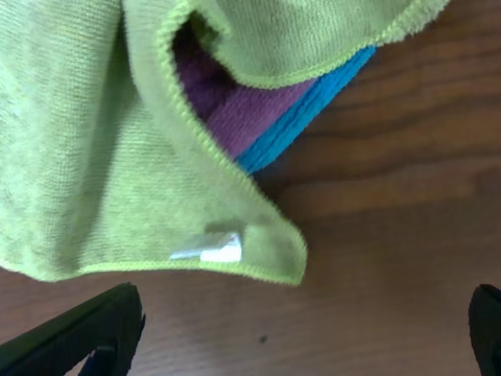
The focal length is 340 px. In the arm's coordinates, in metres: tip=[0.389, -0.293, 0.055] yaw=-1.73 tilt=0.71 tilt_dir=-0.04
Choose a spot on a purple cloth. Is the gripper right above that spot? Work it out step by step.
Purple cloth: at (243, 99)
Where the gripper would land: (314, 298)
Offset right in the image ≈ -0.028 m
Offset up in the image ≈ 0.084 m
Image right, in the arm's axes = (cos(yaw), sin(yaw)) = (cos(-1.73), sin(-1.73)) = (-0.159, -0.987)
Image up, in the arm's axes = (-sin(yaw), cos(yaw)) = (0.987, -0.159)
Move = offset right × image right + offset up × image up = -0.028 × (-0.159, -0.987) + 0.084 × (0.987, -0.159) = (0.087, 0.014) m
New position = tip + move = (0.389, -0.293) + (0.087, 0.014) = (0.476, -0.279) m
Length of the move = √(0.087² + 0.014²) = 0.088 m
Lined up (within 0.02 m)? 0.088 ≥ 0.02, so no
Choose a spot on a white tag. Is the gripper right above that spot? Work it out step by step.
White tag: at (209, 249)
Where the gripper would land: (314, 298)
Offset right in the image ≈ -0.048 m
Offset up in the image ≈ 0.023 m
Image right, in the arm's axes = (cos(yaw), sin(yaw)) = (cos(-1.73), sin(-1.73)) = (-0.159, -0.987)
Image up, in the arm's axes = (-sin(yaw), cos(yaw)) = (0.987, -0.159)
Move = offset right × image right + offset up × image up = -0.048 × (-0.159, -0.987) + 0.023 × (0.987, -0.159) = (0.030, 0.044) m
New position = tip + move = (0.389, -0.293) + (0.030, 0.044) = (0.419, -0.249) m
Length of the move = √(0.030² + 0.044²) = 0.053 m
Lined up (within 0.02 m)? 0.053 ≥ 0.02, so no
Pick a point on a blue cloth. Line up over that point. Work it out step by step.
Blue cloth: at (309, 115)
Where the gripper would land: (314, 298)
Offset right in the image ≈ -0.001 m
Offset up in the image ≈ 0.088 m
Image right, in the arm's axes = (cos(yaw), sin(yaw)) = (cos(-1.73), sin(-1.73)) = (-0.159, -0.987)
Image up, in the arm's axes = (-sin(yaw), cos(yaw)) = (0.987, -0.159)
Move = offset right × image right + offset up × image up = -0.001 × (-0.159, -0.987) + 0.088 × (0.987, -0.159) = (0.087, -0.013) m
New position = tip + move = (0.389, -0.293) + (0.087, -0.013) = (0.476, -0.306) m
Length of the move = √(0.087² + (-0.013)²) = 0.088 m
Lined up to begin with (within 0.02 m)? 0.088 ≥ 0.02, so no
